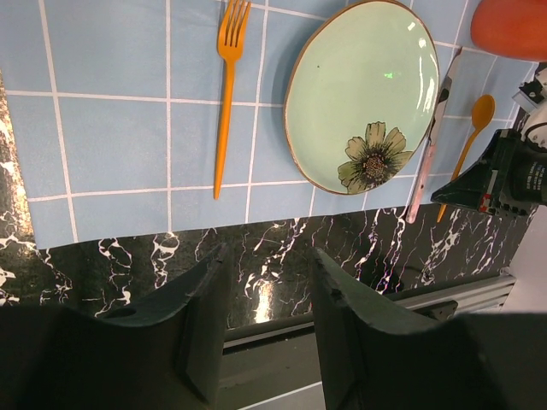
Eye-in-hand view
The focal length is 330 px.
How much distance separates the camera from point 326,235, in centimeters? 43.7 cm
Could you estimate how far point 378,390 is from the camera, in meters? 0.063 m
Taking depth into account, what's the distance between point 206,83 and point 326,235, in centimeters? 24.2 cm
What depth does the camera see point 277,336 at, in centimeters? 48.2 cm
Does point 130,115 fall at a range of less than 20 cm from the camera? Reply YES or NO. NO
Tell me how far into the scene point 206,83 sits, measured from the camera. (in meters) 0.291 m
